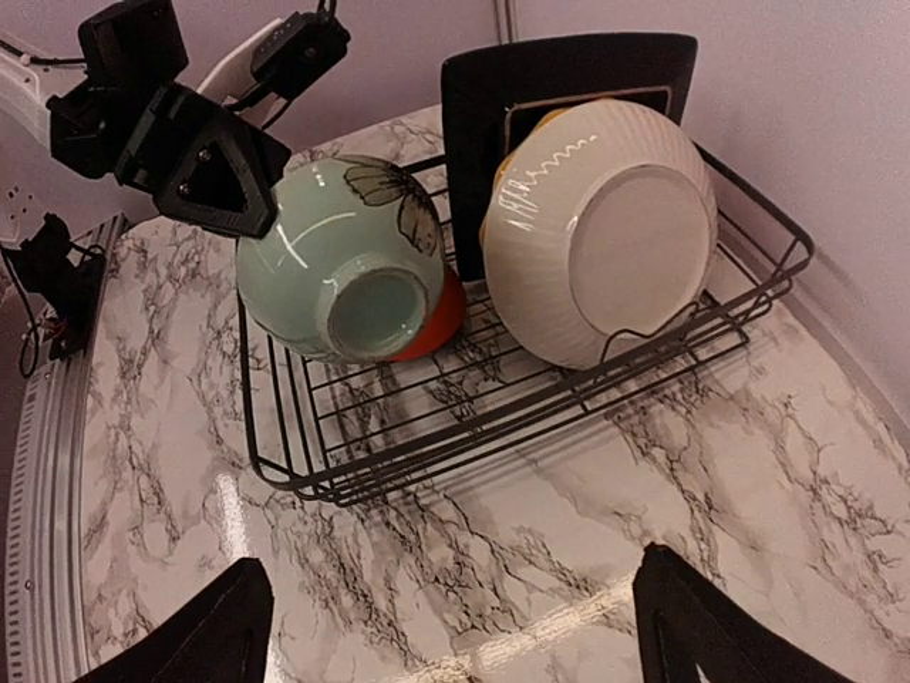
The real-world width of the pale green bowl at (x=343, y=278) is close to 0.085 m.
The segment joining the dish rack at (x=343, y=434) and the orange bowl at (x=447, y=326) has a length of 0.121 m.
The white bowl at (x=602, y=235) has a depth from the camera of 0.293 m.
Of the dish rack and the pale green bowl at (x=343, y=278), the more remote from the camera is the dish rack.
